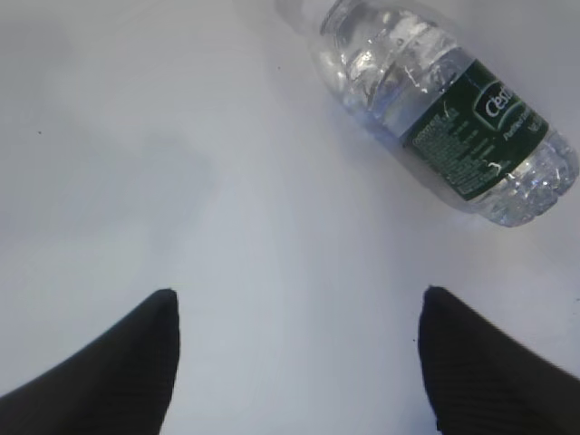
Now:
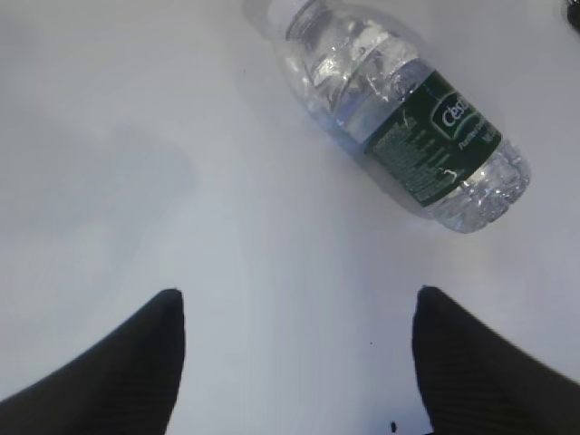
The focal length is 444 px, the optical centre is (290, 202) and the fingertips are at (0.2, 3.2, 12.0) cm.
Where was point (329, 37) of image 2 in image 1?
[364, 30]
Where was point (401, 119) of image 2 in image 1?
[441, 110]
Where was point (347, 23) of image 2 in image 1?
[382, 14]
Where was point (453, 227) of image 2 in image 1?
[498, 220]
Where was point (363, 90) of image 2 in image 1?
[400, 82]
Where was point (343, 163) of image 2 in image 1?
[379, 158]
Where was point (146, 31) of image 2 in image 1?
[182, 31]
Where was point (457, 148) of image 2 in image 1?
[502, 139]
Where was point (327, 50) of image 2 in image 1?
[363, 43]
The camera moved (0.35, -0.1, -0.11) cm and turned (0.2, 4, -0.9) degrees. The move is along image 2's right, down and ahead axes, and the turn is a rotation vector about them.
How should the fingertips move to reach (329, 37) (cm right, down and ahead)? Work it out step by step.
Same point in image 1: (364, 30)
Lens distortion: small
With the camera's turn undone = (364, 30) rotated by (-0.2, -4, 0.9) degrees = (335, 34)
Disparity in x = 335 - 329 = 6 px, too small to triangulate
Estimated depth: about 27.1 cm
Right of the camera = (x - centre x) * depth / focal length = (329 - 290) * 27.1 / 444 = 2.4 cm
Down from the camera = (y - centre y) * depth / focal length = (37 - 202) * 27.1 / 444 = -10.1 cm
Offset = (right, down, depth) - fingertips = (2.4, -10.1, 27.1) - (0.2, 3.2, 12.0) = (2.2, -13.3, 15.1) cm
Would closing now pinch that exact spot? no
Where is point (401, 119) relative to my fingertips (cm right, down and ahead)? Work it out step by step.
Same point in image 1: (441, 110)
Lens distortion: small
With the camera's turn undone = (441, 110) rotated by (-0.2, -4, 0.9) degrees = (408, 116)
Disparity in x = 408 - 401 = 7 px, too small to triangulate
Estimated depth: about 23.9 cm
Right of the camera = (x - centre x) * depth / focal length = (401 - 290) * 23.9 / 444 = 6.0 cm
Down from the camera = (y - centre y) * depth / focal length = (119 - 202) * 23.9 / 444 = -4.5 cm
Offset = (right, down, depth) - fingertips = (6.0, -4.5, 23.9) - (0.2, 3.2, 12.0) = (5.8, -7.7, 11.9) cm
Would closing now pinch that exact spot? no
